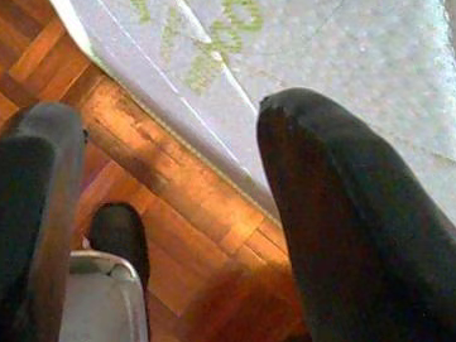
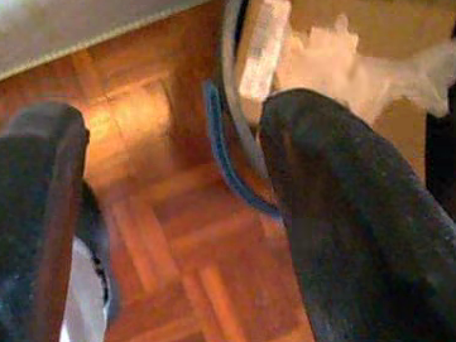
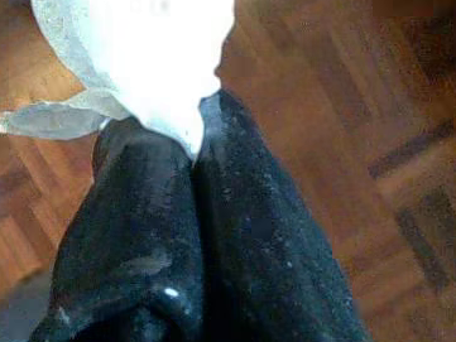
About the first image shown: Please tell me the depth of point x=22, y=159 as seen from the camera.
Approximately 69 mm.
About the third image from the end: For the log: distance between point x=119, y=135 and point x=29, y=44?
About 176 mm, straight-line.
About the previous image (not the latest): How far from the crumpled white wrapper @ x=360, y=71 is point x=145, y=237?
I get 336 mm.
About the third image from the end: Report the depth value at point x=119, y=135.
Somewhere near 678 mm.
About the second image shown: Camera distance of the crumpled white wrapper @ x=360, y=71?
Depth: 517 mm.
